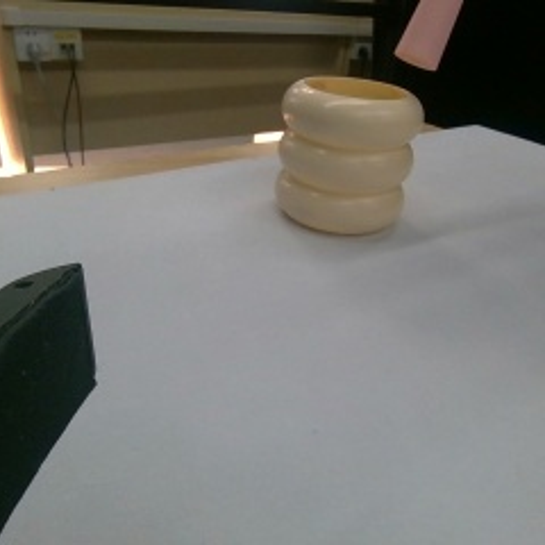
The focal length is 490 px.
Query: Planning a pinch grasp: is the cup narrower than the 20 cm finger gap? (Y/N)
Result: Y
Query: Give me the range from the camera to the cup. Report lengths in cm. Roughly is fine.
Result: 34 cm
